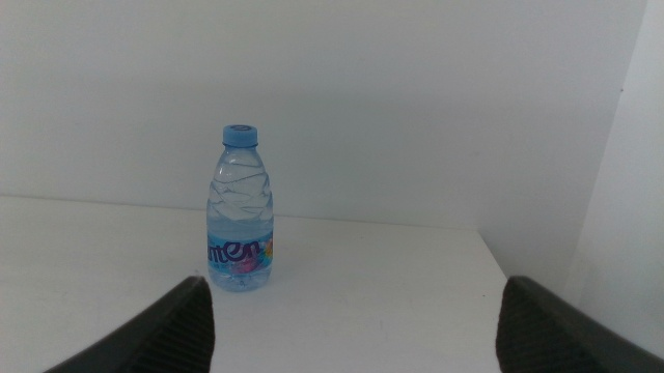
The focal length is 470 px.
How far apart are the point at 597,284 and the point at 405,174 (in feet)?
0.932

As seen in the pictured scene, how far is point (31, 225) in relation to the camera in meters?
0.563

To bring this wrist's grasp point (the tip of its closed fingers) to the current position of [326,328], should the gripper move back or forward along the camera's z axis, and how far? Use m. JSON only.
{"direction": "forward", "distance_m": 0.310}

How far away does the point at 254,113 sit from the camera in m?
0.614

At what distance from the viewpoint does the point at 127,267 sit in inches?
19.47

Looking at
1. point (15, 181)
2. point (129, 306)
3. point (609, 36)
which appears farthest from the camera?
point (15, 181)

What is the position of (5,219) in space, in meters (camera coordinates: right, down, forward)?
(-0.396, 0.041, 0.571)

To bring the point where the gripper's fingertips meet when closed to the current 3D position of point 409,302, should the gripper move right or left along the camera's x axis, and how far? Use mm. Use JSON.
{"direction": "right", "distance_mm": 73}

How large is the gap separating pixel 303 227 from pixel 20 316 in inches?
12.67

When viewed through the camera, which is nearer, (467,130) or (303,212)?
(467,130)

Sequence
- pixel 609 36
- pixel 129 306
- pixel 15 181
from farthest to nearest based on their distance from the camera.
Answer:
1. pixel 15 181
2. pixel 609 36
3. pixel 129 306

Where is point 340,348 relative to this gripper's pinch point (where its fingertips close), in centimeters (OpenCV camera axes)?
(0.1, 10.9, 28.8)

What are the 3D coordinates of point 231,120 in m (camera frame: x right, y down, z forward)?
(-0.132, -0.086, 0.619)

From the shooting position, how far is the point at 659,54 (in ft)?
1.738

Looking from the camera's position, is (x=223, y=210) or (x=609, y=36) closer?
(x=223, y=210)

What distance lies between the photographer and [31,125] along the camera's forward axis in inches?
24.57

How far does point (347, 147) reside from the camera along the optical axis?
0.628 meters

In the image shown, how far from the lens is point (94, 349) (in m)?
0.081

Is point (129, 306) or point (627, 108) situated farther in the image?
point (627, 108)

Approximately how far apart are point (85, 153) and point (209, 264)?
0.962ft

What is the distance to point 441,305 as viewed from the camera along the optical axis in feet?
1.587

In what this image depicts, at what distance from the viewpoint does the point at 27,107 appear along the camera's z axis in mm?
615

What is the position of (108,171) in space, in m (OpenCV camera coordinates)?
(-0.307, -0.019, 0.647)

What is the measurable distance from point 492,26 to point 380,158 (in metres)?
0.211

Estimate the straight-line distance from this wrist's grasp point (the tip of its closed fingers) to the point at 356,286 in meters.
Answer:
0.390

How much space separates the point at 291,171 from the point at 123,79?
0.242 m

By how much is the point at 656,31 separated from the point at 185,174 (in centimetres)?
60.6
